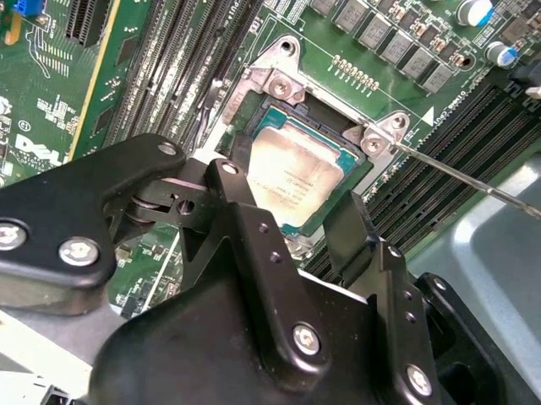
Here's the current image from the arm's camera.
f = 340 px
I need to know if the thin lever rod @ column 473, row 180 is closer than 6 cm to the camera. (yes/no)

no

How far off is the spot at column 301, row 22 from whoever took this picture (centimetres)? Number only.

12.1

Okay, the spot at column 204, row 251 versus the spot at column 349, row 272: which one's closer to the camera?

spot at column 204, row 251

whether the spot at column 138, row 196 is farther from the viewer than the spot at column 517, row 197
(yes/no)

no

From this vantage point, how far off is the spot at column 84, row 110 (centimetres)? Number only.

10.8

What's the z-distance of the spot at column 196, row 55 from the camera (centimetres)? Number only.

12.7

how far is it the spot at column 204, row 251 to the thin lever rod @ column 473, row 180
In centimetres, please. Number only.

8.4

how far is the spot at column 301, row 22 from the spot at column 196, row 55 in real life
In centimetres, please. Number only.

4.1

